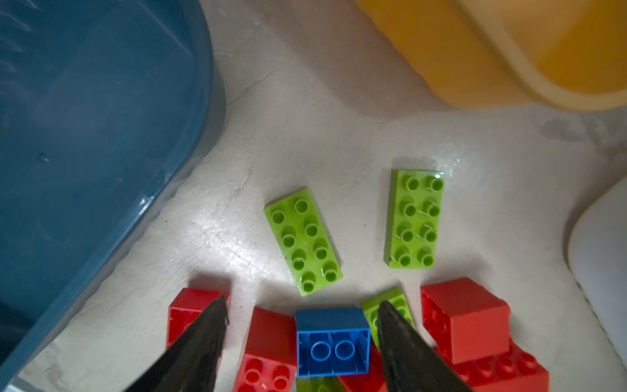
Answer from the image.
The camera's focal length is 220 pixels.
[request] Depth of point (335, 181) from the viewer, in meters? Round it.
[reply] about 0.15 meters
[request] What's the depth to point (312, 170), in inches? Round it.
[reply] about 6 inches
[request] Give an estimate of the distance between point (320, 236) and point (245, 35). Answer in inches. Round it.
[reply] about 5 inches
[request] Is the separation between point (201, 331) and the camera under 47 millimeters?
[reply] no
